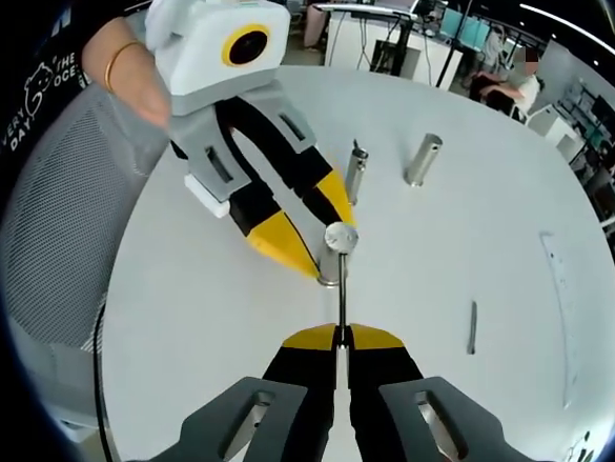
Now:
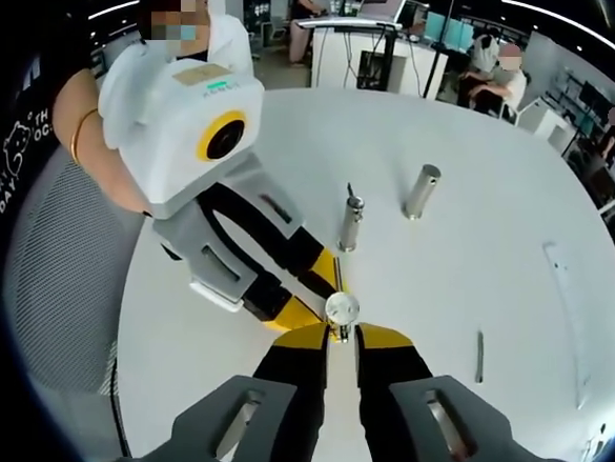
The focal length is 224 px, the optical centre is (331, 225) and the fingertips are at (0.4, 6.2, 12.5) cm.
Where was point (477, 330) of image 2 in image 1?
[471, 299]
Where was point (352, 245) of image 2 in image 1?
[354, 201]
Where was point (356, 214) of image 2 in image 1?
[360, 163]
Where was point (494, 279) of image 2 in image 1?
[489, 254]
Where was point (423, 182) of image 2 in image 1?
[425, 149]
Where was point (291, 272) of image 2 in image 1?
[297, 192]
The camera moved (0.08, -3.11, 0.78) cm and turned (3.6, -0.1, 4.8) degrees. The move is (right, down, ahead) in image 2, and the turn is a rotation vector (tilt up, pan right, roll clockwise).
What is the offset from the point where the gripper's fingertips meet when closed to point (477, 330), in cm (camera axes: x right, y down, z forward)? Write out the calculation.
Match in image 1: (471, 299)
Lens distortion: too large to triangulate
Depth ≈ 16.7 cm
Right of the camera ≈ 14.4 cm
Down from the camera ≈ 10.3 cm
From the fingertips = (right, down, depth) − fingertips = (14.4, 10.3, 16.7) − (0.4, 6.2, 12.5) = (14.0, 4.1, 4.2) cm
Between the fingers? no
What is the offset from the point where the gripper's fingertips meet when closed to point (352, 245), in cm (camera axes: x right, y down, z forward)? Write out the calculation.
Match in image 1: (354, 201)
Lens distortion: small
With the camera's turn undone = (354, 201) rotated by (-3.6, 0.1, -4.8) degrees = (353, 213)
Parallax in y = 213 − 245 = -32 px
Pixels from centre = 213 − 225 = -12 px
Depth = (focal length × move down − pixels from centre × move ahead) ÷ parallax = (224 × (-3.11) − (-12) × 0.78) ÷ (-32) = (-696.64 − (-9.36)) ÷ (-32) = -687.28 ÷ (-32) = 21.5 cm
Right of the camera = (x − centre x) × depth ÷ focal length = (352 − 331) × 21.5 ÷ 224 = 2.0 cm
Down from the camera = (y − centre y) × depth ÷ focal length = (245 − 225) × 21.5 ÷ 224 = 1.9 cm
From the fingertips = (right, down, depth) − fingertips = (2.0, 1.9, 21.5) − (0.4, 6.2, 12.5) = (1.6, -4.3, 9.0) cm
Between the fingers? no
